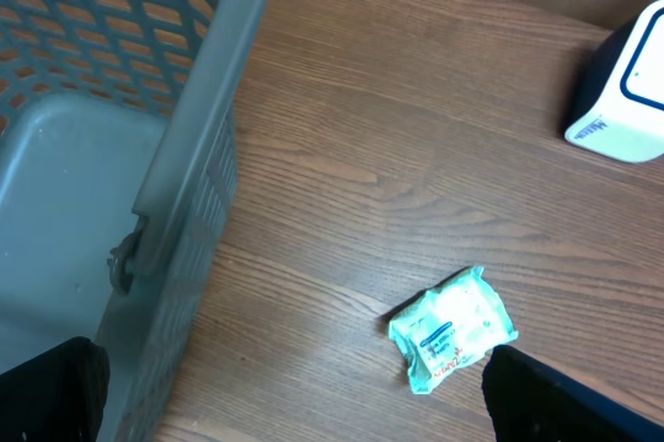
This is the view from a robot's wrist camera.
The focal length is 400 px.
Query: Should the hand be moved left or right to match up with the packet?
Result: right
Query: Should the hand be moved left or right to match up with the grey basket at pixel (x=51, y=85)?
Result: left
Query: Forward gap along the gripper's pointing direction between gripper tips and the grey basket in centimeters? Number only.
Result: 34
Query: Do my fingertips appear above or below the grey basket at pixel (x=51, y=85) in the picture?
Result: below
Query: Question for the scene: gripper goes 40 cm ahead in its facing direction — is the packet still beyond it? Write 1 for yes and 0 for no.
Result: 0
